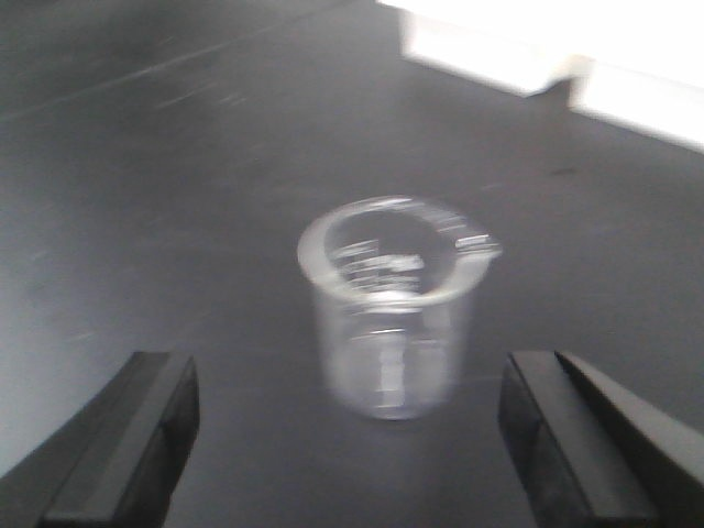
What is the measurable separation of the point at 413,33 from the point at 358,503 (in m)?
0.408

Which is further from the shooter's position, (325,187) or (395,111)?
(395,111)

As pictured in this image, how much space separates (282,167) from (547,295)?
0.194m

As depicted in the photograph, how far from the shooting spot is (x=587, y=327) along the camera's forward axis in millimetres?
269

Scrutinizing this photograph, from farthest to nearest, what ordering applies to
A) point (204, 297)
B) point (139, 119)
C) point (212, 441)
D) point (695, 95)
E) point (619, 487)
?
point (139, 119)
point (695, 95)
point (204, 297)
point (212, 441)
point (619, 487)

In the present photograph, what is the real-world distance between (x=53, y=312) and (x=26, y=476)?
0.229 meters

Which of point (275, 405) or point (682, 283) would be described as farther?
point (682, 283)

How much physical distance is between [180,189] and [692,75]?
337mm

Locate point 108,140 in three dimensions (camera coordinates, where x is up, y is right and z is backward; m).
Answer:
(0.078, -0.179, -0.402)

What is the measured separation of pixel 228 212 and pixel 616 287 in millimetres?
226

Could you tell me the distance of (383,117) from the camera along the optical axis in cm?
43.5

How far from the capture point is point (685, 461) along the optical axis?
0.068 metres

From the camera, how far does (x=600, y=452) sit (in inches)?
3.15

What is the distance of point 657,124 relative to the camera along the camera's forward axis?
38.7cm

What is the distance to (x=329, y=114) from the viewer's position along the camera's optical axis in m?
0.438

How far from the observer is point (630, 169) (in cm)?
37.9

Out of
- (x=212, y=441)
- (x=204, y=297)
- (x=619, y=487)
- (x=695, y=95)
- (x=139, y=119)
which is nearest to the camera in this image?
(x=619, y=487)

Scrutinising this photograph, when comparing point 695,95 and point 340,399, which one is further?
point 695,95

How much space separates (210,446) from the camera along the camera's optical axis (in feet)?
0.716

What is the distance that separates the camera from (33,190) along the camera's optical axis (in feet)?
1.157

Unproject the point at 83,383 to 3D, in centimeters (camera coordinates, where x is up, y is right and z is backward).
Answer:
(-6.1, -11.8, -24.1)

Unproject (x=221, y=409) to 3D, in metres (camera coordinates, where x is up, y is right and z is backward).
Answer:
(-0.070, -0.055, -0.231)

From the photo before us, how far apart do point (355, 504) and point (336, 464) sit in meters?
0.017
